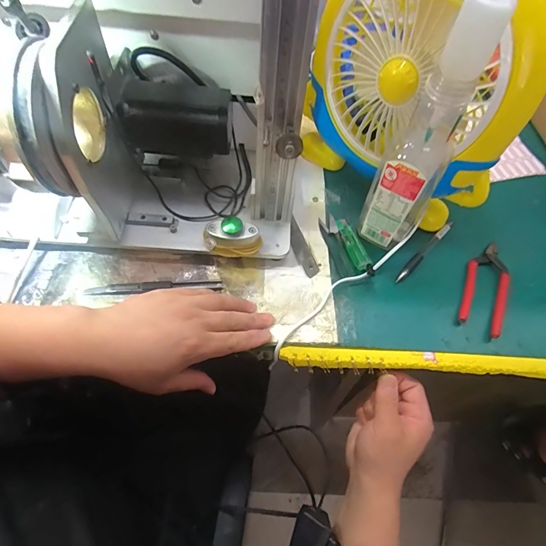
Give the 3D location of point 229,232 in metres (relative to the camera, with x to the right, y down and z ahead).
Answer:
(-0.048, -0.042, 0.393)

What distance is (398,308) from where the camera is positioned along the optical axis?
397 mm

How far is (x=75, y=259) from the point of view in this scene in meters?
0.410

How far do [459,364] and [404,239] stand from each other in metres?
0.156

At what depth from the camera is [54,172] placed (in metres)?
0.296

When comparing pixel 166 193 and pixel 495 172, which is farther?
pixel 495 172

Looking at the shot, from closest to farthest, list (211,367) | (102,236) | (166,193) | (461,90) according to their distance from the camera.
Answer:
1. (461,90)
2. (102,236)
3. (166,193)
4. (211,367)

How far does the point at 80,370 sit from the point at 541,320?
481mm

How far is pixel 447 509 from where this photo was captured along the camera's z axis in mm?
914

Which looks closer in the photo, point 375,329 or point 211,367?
point 375,329

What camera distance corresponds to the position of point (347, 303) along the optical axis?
39.5 cm

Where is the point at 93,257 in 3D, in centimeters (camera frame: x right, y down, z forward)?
(-20.8, -1.6, 41.3)

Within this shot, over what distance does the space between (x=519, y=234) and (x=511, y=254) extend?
41 mm

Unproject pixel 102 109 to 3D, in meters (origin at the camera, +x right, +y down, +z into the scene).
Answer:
(-0.161, -0.154, 0.345)

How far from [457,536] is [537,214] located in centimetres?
89.1

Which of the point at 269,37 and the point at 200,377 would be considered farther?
the point at 200,377

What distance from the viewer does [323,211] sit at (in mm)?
480

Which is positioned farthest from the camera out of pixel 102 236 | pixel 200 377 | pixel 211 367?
pixel 211 367

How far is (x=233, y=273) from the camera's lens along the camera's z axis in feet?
1.381

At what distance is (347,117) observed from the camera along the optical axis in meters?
0.447

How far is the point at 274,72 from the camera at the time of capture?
0.291 m

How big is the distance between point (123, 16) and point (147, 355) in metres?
0.313

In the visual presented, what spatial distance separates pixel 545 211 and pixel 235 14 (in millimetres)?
470
